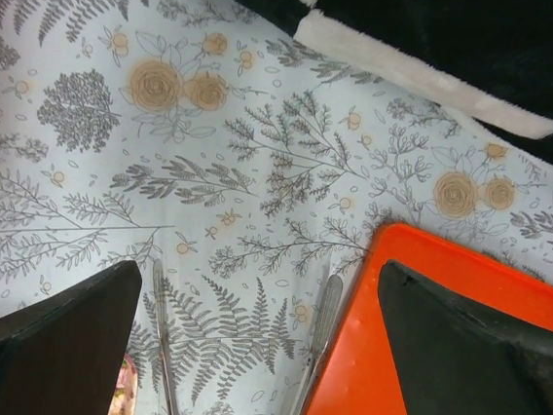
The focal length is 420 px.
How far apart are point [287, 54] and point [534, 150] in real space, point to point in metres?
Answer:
0.193 m
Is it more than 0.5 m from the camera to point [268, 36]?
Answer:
No
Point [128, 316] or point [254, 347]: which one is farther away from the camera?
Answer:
Point [254, 347]
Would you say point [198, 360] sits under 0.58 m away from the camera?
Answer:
Yes
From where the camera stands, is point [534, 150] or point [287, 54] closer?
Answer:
Point [534, 150]
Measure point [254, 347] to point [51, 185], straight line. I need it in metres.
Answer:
0.200 m
